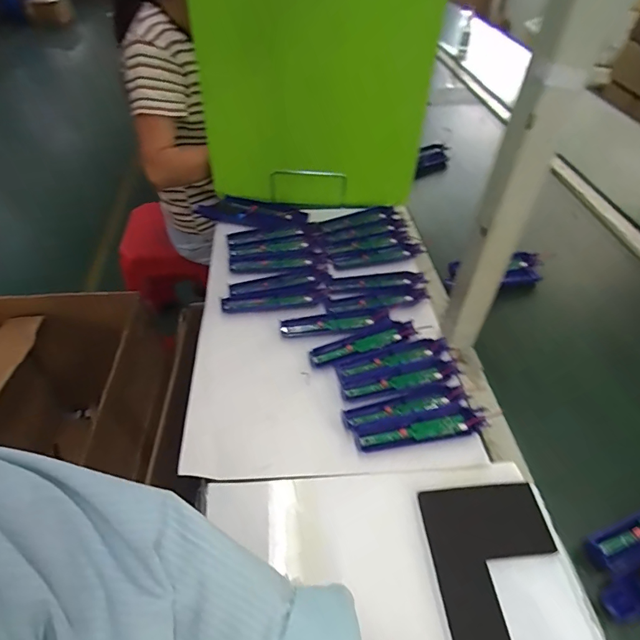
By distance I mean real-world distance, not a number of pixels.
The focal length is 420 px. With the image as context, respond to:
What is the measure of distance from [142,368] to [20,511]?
0.980 metres

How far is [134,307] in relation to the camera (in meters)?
1.061

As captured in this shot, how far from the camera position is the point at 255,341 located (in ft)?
2.041

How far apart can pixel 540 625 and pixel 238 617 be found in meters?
0.310

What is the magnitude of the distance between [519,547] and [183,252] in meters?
1.020

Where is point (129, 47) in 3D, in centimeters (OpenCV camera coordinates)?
(-36.5, -52.1, 81.2)

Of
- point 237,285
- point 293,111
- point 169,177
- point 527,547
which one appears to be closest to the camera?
point 527,547

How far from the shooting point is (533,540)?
453 mm

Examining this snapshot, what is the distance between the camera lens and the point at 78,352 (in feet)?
3.649

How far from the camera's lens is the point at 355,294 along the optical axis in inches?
27.61

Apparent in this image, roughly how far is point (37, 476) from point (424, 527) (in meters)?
0.387

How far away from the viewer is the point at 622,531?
1.535 feet

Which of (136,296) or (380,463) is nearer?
(380,463)

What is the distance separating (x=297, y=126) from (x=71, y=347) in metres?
0.804

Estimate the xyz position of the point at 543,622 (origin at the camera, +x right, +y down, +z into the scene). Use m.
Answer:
(0.215, 0.291, 0.408)

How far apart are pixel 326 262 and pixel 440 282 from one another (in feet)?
0.653

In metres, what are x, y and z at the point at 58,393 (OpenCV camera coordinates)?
(-0.708, 0.198, 1.149)

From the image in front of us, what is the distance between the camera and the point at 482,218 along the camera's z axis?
19.76 inches

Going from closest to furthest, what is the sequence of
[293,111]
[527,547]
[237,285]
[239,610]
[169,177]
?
[239,610] < [527,547] < [237,285] < [293,111] < [169,177]

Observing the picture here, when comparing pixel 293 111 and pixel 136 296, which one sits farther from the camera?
pixel 136 296

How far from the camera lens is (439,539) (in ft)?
1.520

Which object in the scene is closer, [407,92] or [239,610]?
[239,610]

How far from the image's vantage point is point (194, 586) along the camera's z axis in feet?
0.888
